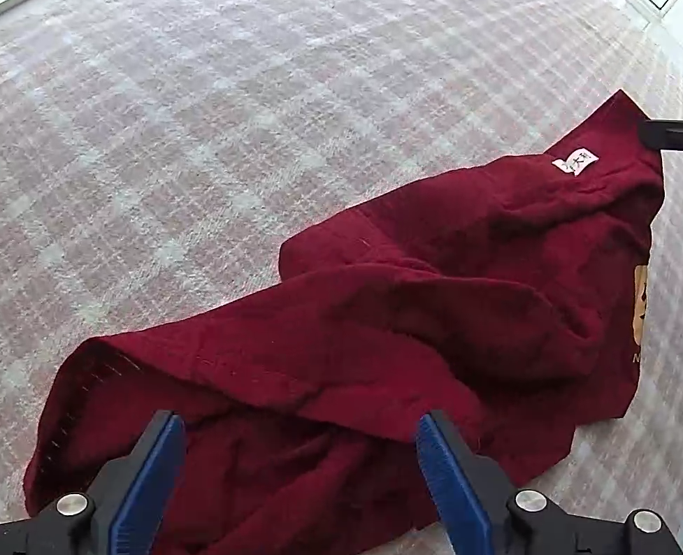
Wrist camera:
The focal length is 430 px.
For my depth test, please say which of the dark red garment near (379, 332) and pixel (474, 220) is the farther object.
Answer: pixel (474, 220)
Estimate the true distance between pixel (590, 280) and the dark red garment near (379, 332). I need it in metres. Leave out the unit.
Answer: 0.129
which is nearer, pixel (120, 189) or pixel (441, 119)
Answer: pixel (120, 189)
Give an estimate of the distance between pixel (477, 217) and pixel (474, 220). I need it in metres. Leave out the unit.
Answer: 0.003
